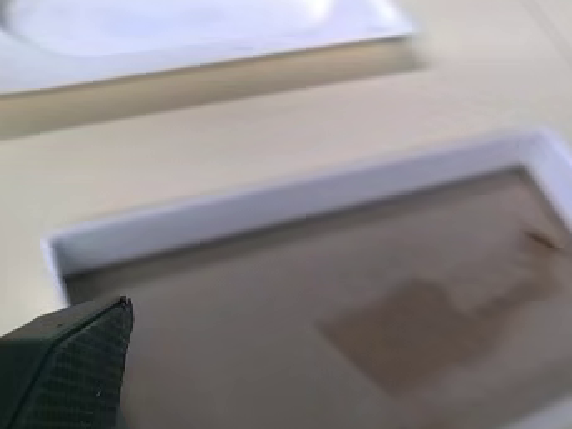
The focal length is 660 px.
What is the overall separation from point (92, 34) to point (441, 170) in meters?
0.141

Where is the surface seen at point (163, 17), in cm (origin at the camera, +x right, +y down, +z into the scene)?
(-4.8, -7.8, 26.9)

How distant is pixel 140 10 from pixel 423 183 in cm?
13.1

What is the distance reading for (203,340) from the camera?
0.607ft

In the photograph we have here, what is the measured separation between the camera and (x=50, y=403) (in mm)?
70

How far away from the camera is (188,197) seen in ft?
0.705

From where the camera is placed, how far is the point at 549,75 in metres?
0.308

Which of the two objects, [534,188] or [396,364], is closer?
[396,364]

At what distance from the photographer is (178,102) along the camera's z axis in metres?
0.242

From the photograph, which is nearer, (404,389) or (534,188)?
(404,389)

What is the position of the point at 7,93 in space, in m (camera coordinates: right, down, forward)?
(-0.090, -0.039, 0.217)

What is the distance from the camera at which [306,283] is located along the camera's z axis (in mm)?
205

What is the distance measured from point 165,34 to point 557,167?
0.165m

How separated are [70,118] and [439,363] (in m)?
0.145

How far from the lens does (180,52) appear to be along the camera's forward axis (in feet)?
0.826

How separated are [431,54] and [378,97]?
4.6 centimetres

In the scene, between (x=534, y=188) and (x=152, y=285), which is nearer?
(x=152, y=285)

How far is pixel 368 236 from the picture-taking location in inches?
8.75

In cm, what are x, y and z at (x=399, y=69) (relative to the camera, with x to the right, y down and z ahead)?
(4.9, -6.2, 28.5)

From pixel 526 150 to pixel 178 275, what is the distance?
0.509ft

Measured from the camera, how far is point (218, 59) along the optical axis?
254 mm
